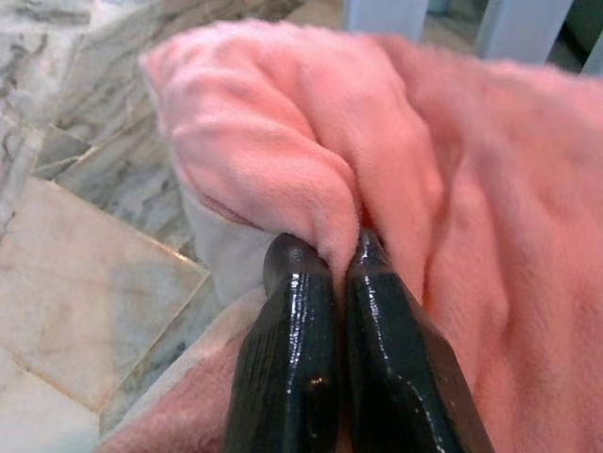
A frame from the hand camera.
Prompt: Judging by depth only, is the spot at pixel 317,187 nearer to the viewer than the spot at pixel 9,38? Reply YES or NO.
Response: YES.

Prompt: Estimate how far from the lens the spot near 311,190 is.
Response: Around 3.5 in.

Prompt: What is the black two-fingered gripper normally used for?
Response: It is used for grasping and holding objects.

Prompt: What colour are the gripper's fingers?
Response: Black

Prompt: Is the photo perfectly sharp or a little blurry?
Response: A little blurry

Prompt: Along the viewing direction, how far away is the spot at pixel 359,241?
Response: 3.5 in or so.

Prompt: How much distance separates the camera from the spot at pixel 8,236?
Response: 21.3 in or so.

